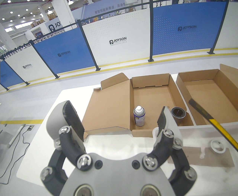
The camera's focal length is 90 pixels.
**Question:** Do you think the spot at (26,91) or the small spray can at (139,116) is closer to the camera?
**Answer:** The small spray can at (139,116)

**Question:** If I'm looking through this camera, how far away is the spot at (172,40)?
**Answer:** About 192.9 cm

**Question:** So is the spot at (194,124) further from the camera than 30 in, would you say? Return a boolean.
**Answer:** False

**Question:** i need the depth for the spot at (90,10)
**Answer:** About 188.2 cm

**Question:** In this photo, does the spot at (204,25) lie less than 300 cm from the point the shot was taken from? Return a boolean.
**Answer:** True

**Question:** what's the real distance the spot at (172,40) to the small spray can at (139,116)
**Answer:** About 246.5 cm

